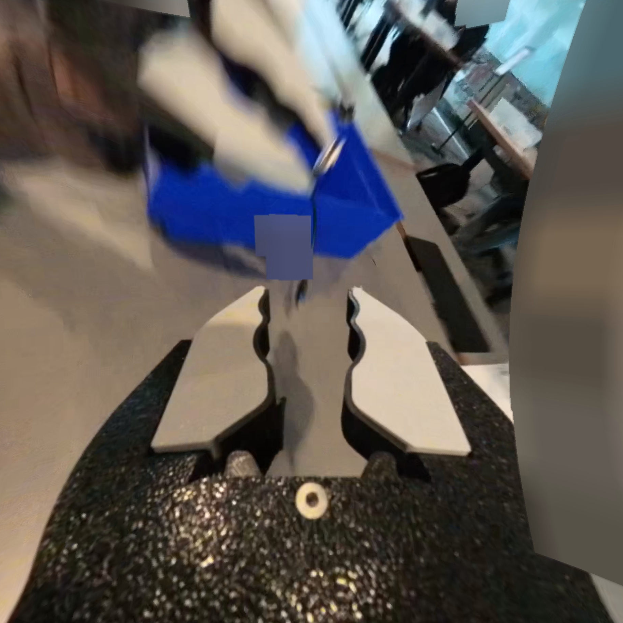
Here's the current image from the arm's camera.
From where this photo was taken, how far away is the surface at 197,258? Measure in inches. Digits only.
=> 12.1
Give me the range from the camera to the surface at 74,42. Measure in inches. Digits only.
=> 4.3
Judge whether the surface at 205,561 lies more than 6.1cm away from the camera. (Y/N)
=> N.
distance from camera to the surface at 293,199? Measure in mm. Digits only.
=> 282
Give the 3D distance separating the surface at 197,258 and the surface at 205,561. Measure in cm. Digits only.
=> 30.4
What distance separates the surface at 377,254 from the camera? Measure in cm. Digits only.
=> 48.0
